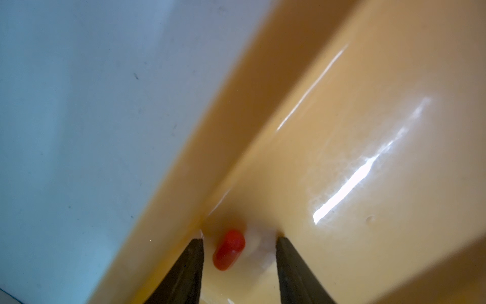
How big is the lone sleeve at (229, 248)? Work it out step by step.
Actual span ≈ 2.5 cm
Endpoints: (218, 269), (240, 230)
Span in pixels = √((240 − 218)² + (269 − 230)²) = 45 px
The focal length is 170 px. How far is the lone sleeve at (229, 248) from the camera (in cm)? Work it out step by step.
Depth = focal length × actual span / span in pixels = 170 × 2.5 / 45 = 9.4 cm
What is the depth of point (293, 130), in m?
0.079
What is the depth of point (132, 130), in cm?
8.9
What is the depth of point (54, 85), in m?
0.088
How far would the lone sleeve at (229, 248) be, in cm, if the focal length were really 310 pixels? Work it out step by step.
Depth = focal length × actual span / span in pixels = 310 × 2.5 / 45 = 17.2 cm
